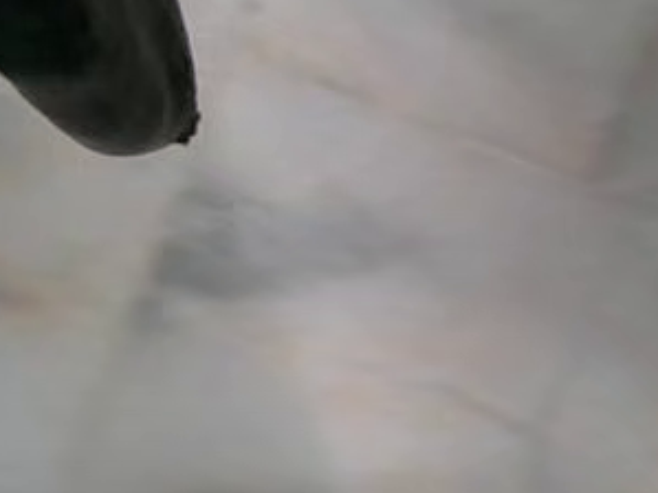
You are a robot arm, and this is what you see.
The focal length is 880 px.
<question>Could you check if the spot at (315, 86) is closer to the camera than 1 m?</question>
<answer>Yep</answer>
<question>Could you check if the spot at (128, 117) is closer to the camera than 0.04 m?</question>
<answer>Nope</answer>
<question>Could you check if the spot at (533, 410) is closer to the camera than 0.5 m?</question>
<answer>Nope</answer>
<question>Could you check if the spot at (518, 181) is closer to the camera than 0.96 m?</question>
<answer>Yep</answer>
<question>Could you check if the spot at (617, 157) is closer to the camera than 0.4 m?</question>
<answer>Nope</answer>
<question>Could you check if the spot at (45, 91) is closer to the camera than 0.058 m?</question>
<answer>Nope</answer>
